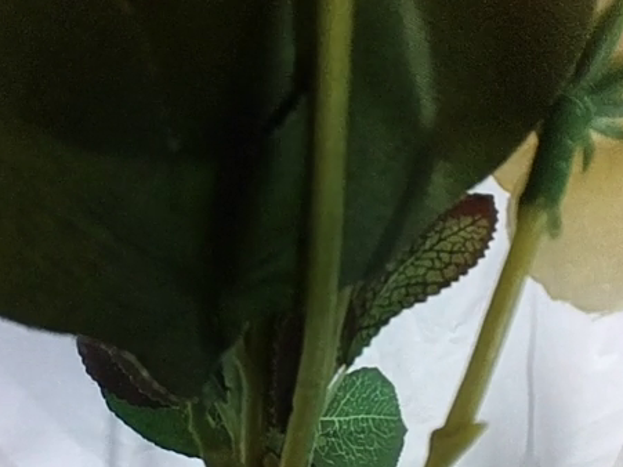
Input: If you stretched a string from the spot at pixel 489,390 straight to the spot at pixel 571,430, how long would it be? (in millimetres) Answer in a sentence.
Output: The real-world distance between the spot at pixel 489,390 and the spot at pixel 571,430 is approximately 120 millimetres.
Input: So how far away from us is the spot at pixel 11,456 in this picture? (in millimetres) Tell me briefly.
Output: The depth of the spot at pixel 11,456 is 200 millimetres.
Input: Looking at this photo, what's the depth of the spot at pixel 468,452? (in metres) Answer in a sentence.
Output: Measured from the camera, the spot at pixel 468,452 is 0.308 metres away.
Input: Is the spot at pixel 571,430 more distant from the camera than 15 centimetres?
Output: Yes
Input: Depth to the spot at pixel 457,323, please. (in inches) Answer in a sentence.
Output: Seen from the camera, the spot at pixel 457,323 lies at a depth of 12.8 inches.
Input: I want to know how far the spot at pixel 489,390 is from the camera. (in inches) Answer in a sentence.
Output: The distance between the lens and the spot at pixel 489,390 is 12.8 inches.
